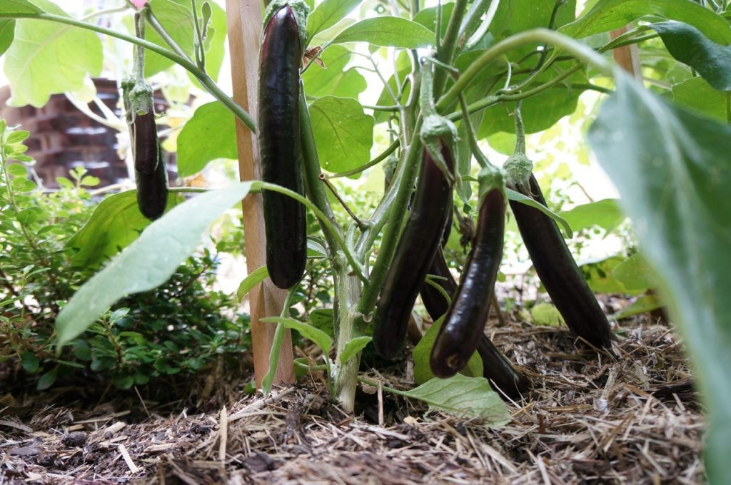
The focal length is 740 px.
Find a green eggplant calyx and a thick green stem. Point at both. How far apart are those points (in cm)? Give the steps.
Green eggplant calyx: at (437, 140), depth ≈ 44.4 cm
Thick green stem: at (392, 220), depth ≈ 50.1 cm
Gap in the image plane ≈ 5.3 cm
Depth gap = 50.1 − 44.4 = 5.7 cm
Total distance = √(gap in the image plane² + depth gap²) = √(5.3² + 5.7²) = 7.8 cm
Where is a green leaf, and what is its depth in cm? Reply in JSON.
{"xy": [147, 259], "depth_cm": 40.1}
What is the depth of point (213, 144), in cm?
73.5
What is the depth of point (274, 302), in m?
0.62
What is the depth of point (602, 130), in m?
0.36
